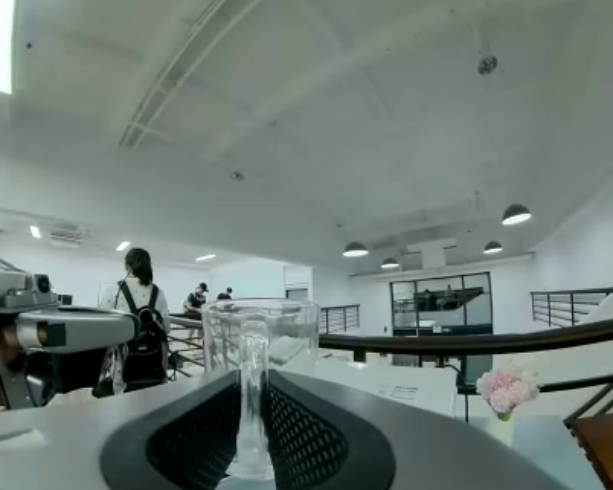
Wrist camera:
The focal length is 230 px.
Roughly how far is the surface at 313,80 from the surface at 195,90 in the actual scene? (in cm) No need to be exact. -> Straight-line distance, the surface at 313,80 to the surface at 195,90: 140 cm.
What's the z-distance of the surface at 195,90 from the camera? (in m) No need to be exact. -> The surface at 195,90 lies at roughly 2.31 m from the camera.
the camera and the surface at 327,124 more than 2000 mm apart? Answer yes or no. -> yes
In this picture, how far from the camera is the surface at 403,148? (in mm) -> Relative to the camera, the surface at 403,148 sits at a depth of 3794 mm.
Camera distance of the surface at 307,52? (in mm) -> The z-distance from the camera to the surface at 307,52 is 2117 mm.
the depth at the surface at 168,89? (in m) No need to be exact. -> Seen from the camera, the surface at 168,89 lies at a depth of 2.02 m.
